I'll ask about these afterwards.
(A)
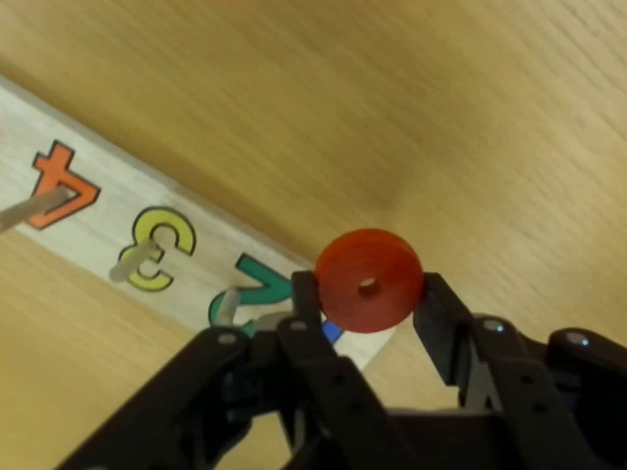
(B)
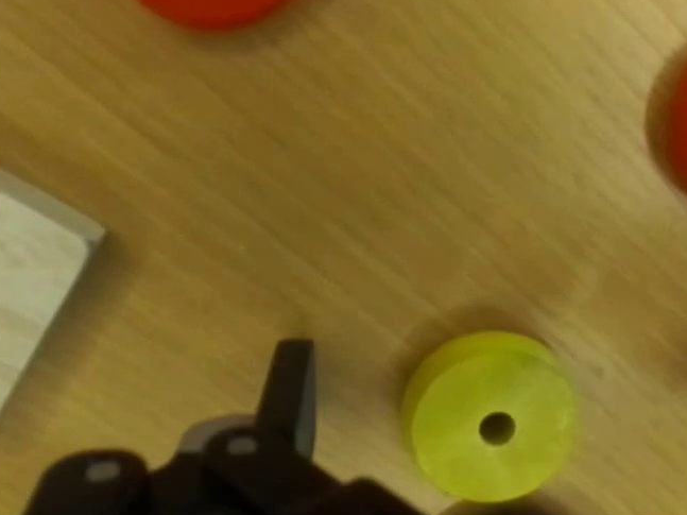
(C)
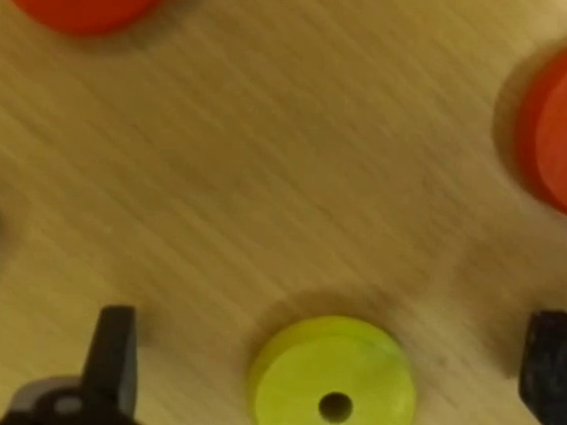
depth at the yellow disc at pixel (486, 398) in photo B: 15.7cm
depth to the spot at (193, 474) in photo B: 11.6cm
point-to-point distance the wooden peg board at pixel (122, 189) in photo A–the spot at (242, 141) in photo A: 5.2cm
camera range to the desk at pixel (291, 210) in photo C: 15.8cm
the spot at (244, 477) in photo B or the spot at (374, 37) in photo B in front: The spot at (244, 477) in photo B
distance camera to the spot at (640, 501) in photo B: 17.7cm
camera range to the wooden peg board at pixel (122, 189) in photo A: 18.7cm
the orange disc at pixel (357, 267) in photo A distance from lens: 15.3cm
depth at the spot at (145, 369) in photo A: 23.4cm
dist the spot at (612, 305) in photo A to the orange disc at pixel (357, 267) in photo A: 12.7cm
